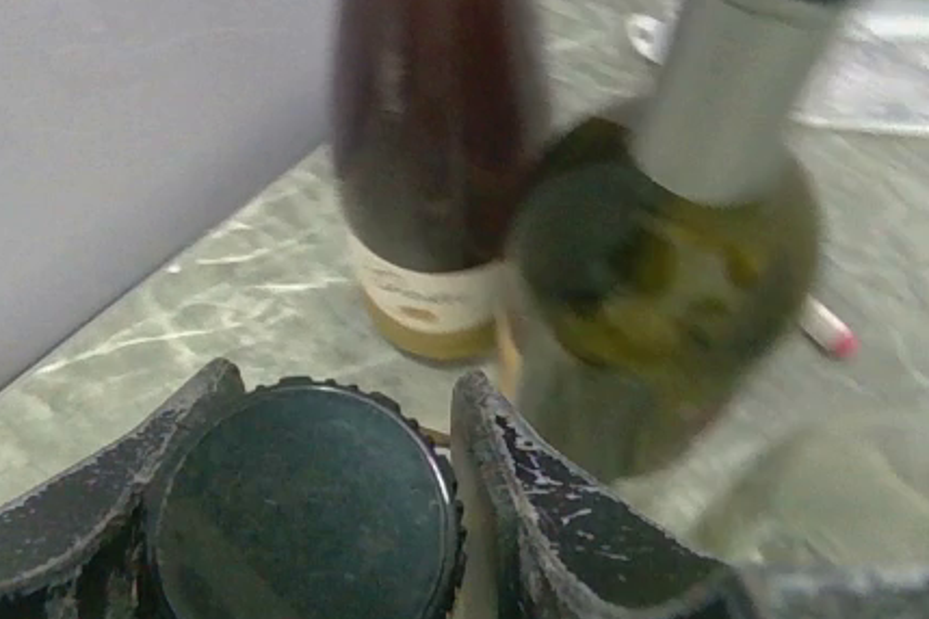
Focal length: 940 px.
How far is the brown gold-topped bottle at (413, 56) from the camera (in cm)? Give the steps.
Actual size ≈ 5.4 cm
Edge pixels: (334, 56), (538, 56)
Size in the image = 538 − 334 = 204 px
Distance from the camera = focal length × actual size / size in the image = 940 × 5.4 / 204 = 24.9 cm
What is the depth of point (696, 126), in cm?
17.4
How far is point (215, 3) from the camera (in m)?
0.36
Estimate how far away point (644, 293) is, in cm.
21.0
